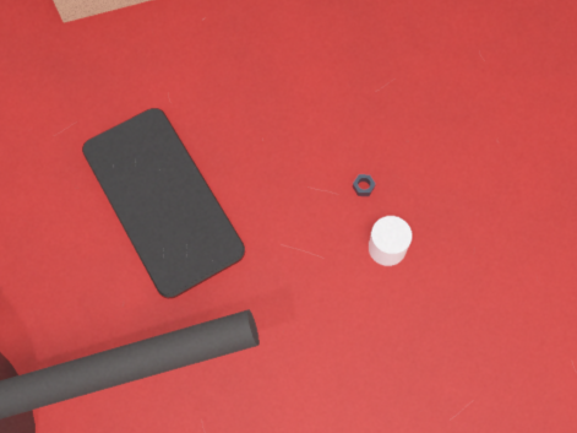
camera distance: the point at x=462, y=65 less than the cap near x=390, y=241? (yes/no)
Answer: no
Find the real distance, not the image one, between the point at x=227, y=252 and the cap near x=390, y=241. Reply in plain English.
Answer: The vector from the point at x=227, y=252 to the cap near x=390, y=241 has a length of 0.126m.
Tell me the distance from the viewpoint to the point at x=390, y=196. Reply in plain English.
Answer: The depth of the point at x=390, y=196 is 0.605m.
The phone near x=163, y=203 is how far from the camera? Reply in plain English.
Answer: From the viewpoint of this photo, the phone near x=163, y=203 is 0.596m away.
Estimate how far from the lens the point at x=116, y=157 is. Reply in plain English.
Answer: The point at x=116, y=157 appears at a camera distance of 0.611m.
